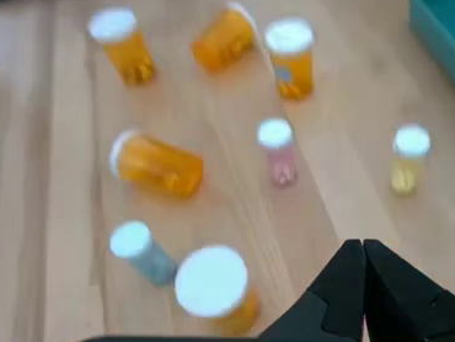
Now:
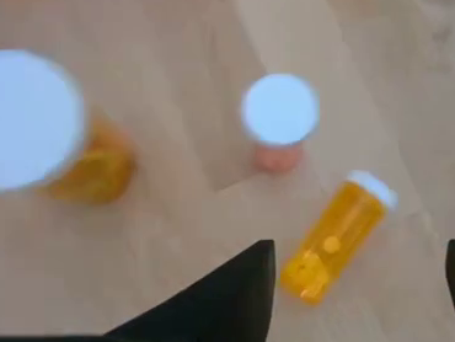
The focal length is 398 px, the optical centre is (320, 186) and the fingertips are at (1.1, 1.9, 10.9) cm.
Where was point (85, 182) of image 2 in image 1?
[234, 319]
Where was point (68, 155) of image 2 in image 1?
[235, 301]
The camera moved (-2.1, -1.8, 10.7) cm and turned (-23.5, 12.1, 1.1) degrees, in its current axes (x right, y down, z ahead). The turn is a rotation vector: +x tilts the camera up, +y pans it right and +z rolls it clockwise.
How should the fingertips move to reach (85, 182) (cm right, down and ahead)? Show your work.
Same point in image 1: (234, 319)
Lens distortion: small
Without the rotation = (234, 319) rotated by (23.5, -12.1, -1.1) degrees = (148, 156)
Parallax in x = 148 - 85 = 63 px
Pixels from centre = 148 - 320 = -172 px
Depth = (focal length * move right - pixels from centre * move ahead) / parallax = (398 * (-2.1) - (-172) * 10.7) / 63 = (-835.8 - (-1840.4)) / 63 = 1004.6 / 63 = 15.9 cm
Right of the camera = (x - centre x) * depth / focal length = (85 - 320) * 15.9 / 398 = -9.4 cm
Down from the camera = (y - centre y) * depth / focal length = (182 - 186) * 15.9 / 398 = -0.2 cm
Offset = (right, down, depth) - fingertips = (-9.4, -0.2, 15.9) - (1.1, 1.9, 10.9) = (-10.5, -2.1, 5.0) cm
If I closed now, would that point be between the fingertips? no
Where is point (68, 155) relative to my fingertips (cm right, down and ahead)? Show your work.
Same point in image 1: (235, 301)
Lens distortion: small
Without the rotation = (235, 301) rotated by (23.5, -12.1, -1.1) degrees = (146, 138)
Parallax in x = 146 - 68 = 78 px
Pixels from centre = 146 - 320 = -174 px
Depth = (focal length * move right - pixels from centre * move ahead) / parallax = (398 * (-2.1) - (-174) * 10.7) / 78 = (-835.8 - (-1861.8)) / 78 = 1026 / 78 = 13.2 cm
Right of the camera = (x - centre x) * depth / focal length = (68 - 320) * 13.2 / 398 = -8.4 cm
Down from the camera = (y - centre y) * depth / focal length = (155 - 186) * 13.2 / 398 = -1.0 cm
Offset = (right, down, depth) - fingertips = (-8.4, -1.0, 13.2) - (1.1, 1.9, 10.9) = (-9.5, -2.9, 2.3) cm
If I closed now, would that point be between the fingertips? no
